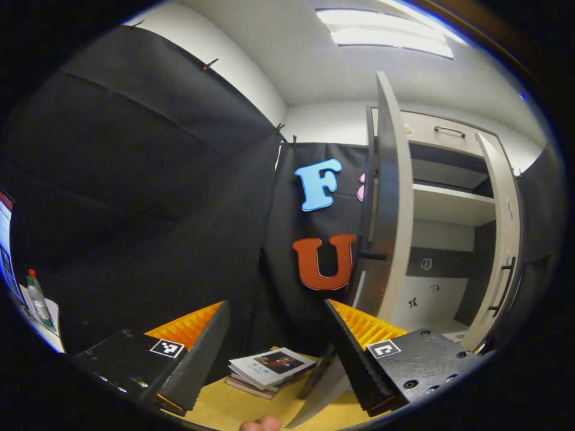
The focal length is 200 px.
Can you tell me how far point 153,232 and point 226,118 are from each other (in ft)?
1.968

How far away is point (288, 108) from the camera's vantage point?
1.937 meters

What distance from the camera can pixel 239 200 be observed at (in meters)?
0.817

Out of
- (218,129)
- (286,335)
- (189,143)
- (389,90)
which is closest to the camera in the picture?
(389,90)

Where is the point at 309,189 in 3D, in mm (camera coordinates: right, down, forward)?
(119, -160, 1022)

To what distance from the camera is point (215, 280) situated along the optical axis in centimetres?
69.3

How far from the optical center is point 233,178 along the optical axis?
79.0 centimetres

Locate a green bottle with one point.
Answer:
[37, 296]

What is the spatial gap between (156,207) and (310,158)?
2.888 ft

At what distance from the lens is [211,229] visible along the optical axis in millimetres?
684

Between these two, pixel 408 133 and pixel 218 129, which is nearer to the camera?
pixel 408 133

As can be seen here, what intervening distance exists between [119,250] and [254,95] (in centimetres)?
173.5

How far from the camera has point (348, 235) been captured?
2.961ft

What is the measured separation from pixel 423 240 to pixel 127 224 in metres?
0.921

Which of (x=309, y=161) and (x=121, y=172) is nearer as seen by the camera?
(x=121, y=172)

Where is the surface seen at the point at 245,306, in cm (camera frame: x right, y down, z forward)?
(-20.1, 50.8, 83.1)

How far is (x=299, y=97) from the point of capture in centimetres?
182.5

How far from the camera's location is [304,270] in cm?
90.9
